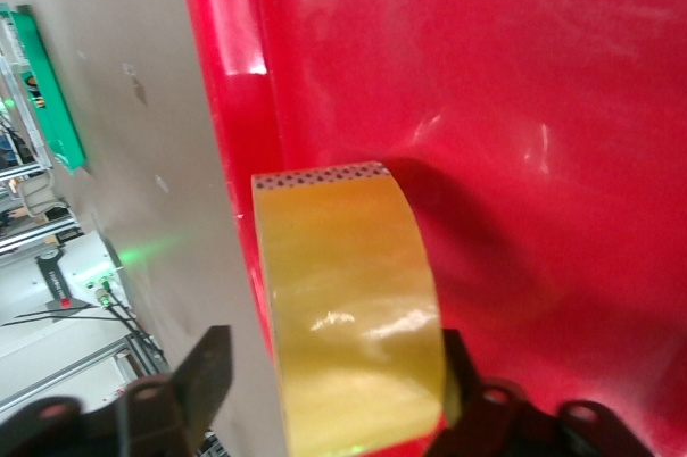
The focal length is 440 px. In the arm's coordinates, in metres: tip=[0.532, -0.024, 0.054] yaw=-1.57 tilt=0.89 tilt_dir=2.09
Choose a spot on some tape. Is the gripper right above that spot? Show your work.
Tape: pixel (349, 287)
Spot straight below the gripper: (434, 274)
Error right in the picture ≈ 0.015 m (measured in the arm's xy plane; from this camera angle, the point appears left of the landing spot)
Error up in the picture ≈ 0.042 m (measured in the arm's xy plane; from this camera angle, the point appears below the landing spot)
Picture right, in the arm's axes = (cos(yaw), sin(yaw)) = (cos(-1.57), sin(-1.57)) = (0.001, -1.000)
Picture up, in the arm's axes = (-sin(yaw), cos(yaw)) = (1.000, 0.001)
Move = error right × picture right + error up × picture up = 0.015 × (0.001, -1.000) + 0.042 × (1.000, 0.001) = (0.042, -0.015) m
New position = tip + move = (0.532, -0.024) + (0.042, -0.015) = (0.574, -0.039) m
Length of the move = √(0.042² + (-0.015)²) = 0.045 m
Lined up (within 0.02 m)? 0.045 ≥ 0.02, so no
